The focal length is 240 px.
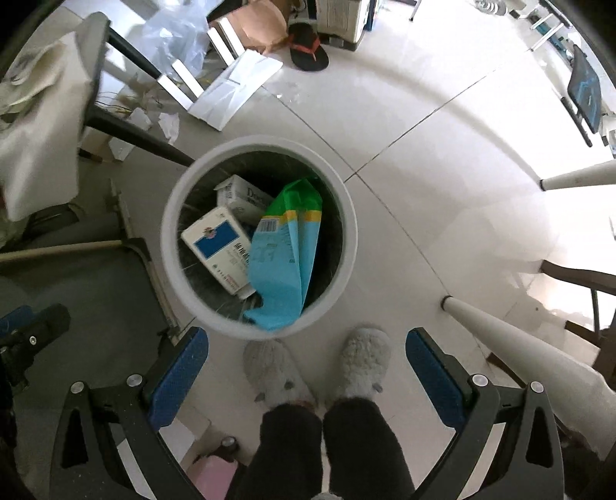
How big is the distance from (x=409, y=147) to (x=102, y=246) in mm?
772

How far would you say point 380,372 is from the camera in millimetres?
489

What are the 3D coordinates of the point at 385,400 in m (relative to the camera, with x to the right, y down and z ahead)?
(0.218, 0.376, 0.538)

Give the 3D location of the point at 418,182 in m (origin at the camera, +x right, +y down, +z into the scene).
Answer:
(0.263, -0.183, 0.486)

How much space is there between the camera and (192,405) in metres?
0.576

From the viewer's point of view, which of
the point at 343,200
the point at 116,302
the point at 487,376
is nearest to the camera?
the point at 343,200

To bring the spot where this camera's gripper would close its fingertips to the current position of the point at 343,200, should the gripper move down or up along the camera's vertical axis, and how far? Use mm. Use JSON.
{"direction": "up", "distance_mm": 102}

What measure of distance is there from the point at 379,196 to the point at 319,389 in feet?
1.615

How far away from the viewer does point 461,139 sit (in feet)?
1.514

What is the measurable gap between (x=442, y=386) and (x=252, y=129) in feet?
1.950

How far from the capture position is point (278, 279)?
272 millimetres

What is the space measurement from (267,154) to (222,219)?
10.0cm

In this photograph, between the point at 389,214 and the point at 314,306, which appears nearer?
the point at 314,306

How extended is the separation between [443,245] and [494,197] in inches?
8.99

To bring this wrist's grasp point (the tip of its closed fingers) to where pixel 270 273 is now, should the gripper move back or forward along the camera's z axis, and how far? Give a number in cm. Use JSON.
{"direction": "forward", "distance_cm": 15.1}

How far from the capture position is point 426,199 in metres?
0.489

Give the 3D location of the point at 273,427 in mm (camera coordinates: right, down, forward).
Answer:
(-64, 332, 389)

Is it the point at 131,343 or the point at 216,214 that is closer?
the point at 216,214

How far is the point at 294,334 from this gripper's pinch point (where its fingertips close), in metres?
0.430

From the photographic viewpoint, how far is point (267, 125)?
49.7 centimetres

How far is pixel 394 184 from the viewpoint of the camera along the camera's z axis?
1.611 ft

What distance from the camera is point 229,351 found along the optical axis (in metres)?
0.547

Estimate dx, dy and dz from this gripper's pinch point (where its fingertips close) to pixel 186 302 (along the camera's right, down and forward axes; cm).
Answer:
(-15.4, 1.7, 14.6)

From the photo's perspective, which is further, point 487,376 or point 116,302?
point 487,376

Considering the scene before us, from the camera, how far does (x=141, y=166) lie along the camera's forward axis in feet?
1.769

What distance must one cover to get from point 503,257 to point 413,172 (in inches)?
14.01

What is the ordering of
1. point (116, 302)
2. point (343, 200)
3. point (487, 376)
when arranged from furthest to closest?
point (487, 376) > point (116, 302) > point (343, 200)
